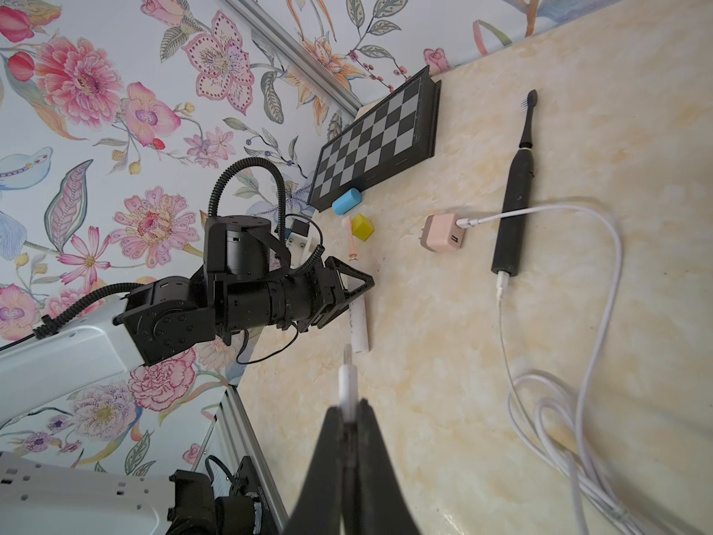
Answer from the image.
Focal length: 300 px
- the black toothbrush @ x=514, y=194 camera range: 31.9 cm
- deeper of the pink adapter @ x=441, y=231 and point x=544, y=268: the pink adapter @ x=441, y=231
- point x=688, y=478 depth: 19.3 cm
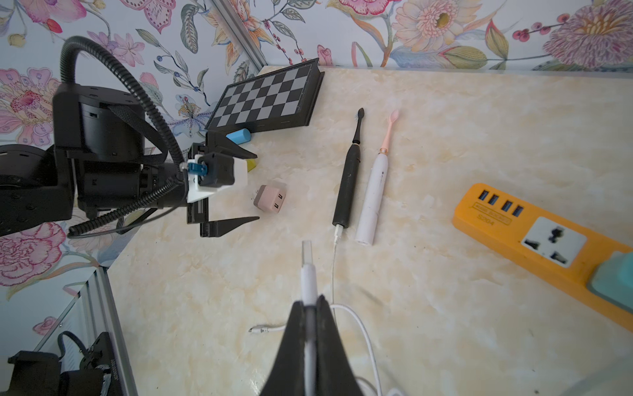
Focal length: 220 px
- the orange power strip @ x=497, y=223 camera range: 23.0 cm
- deeper of the blue port @ x=505, y=205 and point x=189, y=234: point x=189, y=234
- point x=239, y=95 depth: 60.6 cm
